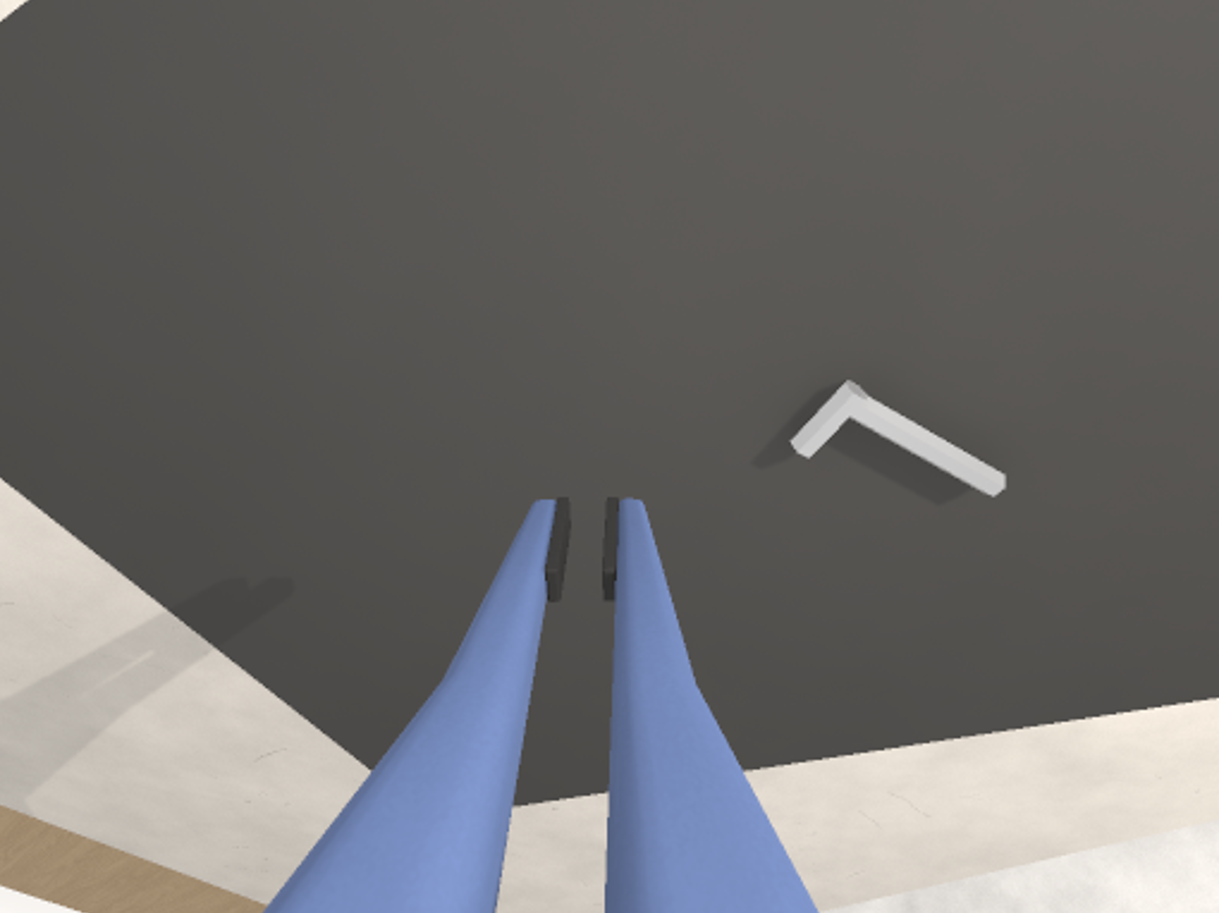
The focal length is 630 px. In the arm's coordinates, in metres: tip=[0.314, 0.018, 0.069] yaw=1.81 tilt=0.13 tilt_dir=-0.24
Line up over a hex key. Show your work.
Hex key: pixel (899, 431)
Going straight down, the gripper lands at: (616, 350)
Gap right in the image ≈ 0.085 m
Gap up in the image ≈ -0.021 m
Image right, in the arm's axes = (cos(yaw), sin(yaw)) = (cos(1.81), sin(1.81)) = (-0.237, 0.972)
Image up, in the arm's axes = (-sin(yaw), cos(yaw)) = (-0.972, -0.237)
Move = gap right · image right + gap up · image up = 0.085 · (-0.237, 0.972) + (-0.021) · (-0.972, -0.237) = (0.000, 0.088) m
New position = tip + move = (0.314, 0.018) + (0.000, 0.088) = (0.314, 0.106) m
Length of the move = √(0.000² + 0.088²) = 0.088 m
Lined up already (within 0.02 m)? 0.088 ≥ 0.02, so no
